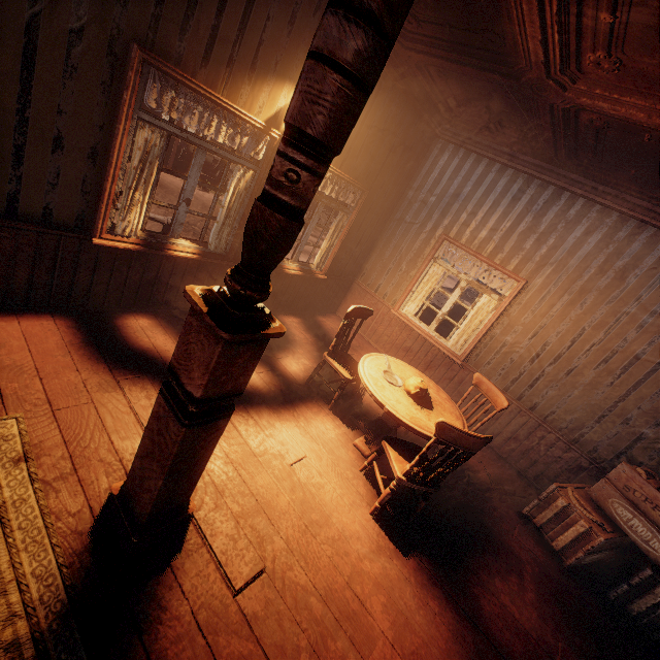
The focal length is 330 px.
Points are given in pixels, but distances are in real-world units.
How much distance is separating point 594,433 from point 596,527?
146cm

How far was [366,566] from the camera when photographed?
2.62 metres

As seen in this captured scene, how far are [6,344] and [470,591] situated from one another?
4.44 metres

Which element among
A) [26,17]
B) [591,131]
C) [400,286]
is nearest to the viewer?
[26,17]

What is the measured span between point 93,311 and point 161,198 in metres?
9.50

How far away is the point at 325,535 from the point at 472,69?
476 cm

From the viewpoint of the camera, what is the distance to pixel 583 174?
176 inches

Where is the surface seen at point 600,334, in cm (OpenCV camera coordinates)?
(376, 6, 458)

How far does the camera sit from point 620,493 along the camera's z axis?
12.7ft

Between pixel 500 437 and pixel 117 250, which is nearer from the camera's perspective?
pixel 117 250

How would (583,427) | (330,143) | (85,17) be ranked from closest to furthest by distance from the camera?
1. (330,143)
2. (85,17)
3. (583,427)

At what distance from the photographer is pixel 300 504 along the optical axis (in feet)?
9.16

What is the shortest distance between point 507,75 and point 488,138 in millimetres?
2067

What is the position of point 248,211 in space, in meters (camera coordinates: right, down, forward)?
(-1.00, -1.45, 4.04)

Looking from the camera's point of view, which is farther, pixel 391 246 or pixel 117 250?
pixel 391 246

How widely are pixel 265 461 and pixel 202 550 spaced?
90 cm

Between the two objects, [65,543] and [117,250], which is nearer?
[65,543]

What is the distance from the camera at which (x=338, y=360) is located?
13.7 ft

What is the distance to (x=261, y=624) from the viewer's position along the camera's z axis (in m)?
1.98

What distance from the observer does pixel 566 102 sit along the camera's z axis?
3.14m

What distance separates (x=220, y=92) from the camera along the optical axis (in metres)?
3.12

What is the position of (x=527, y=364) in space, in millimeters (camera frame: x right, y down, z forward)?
(3060, 535, 5113)

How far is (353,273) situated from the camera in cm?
675
